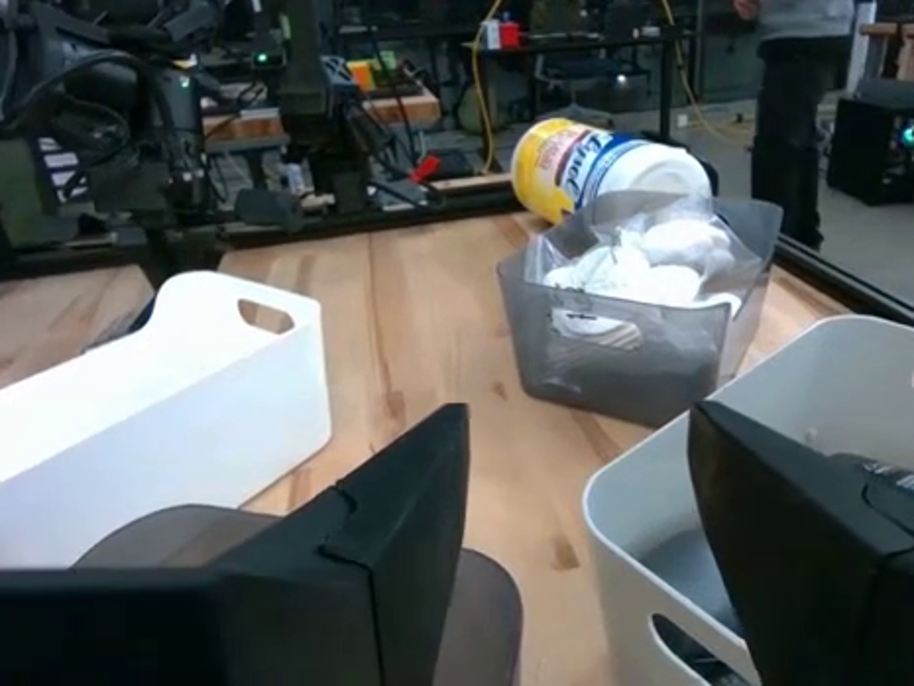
fingertips to the white bin at pixel (830, 392): 24.8 cm
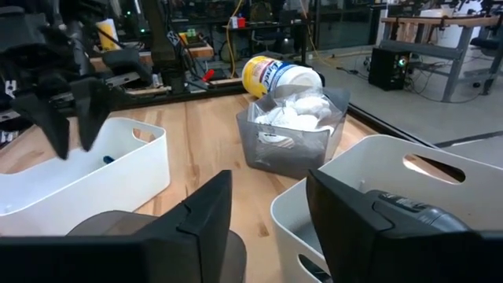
fingertips to the white bin at pixel (64, 191): 23.9 cm
